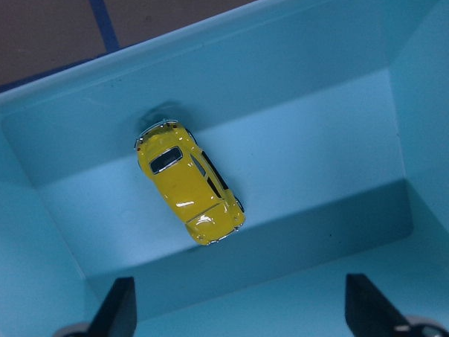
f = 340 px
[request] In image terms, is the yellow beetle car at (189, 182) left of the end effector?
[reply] Yes.
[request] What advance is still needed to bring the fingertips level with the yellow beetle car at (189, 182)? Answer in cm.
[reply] 8.5 cm.
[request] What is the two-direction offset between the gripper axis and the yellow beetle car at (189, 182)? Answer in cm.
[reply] 2.9 cm to the left, then 3.4 cm up.
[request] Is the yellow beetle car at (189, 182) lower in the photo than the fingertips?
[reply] No.
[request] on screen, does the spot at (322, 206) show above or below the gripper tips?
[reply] Above.
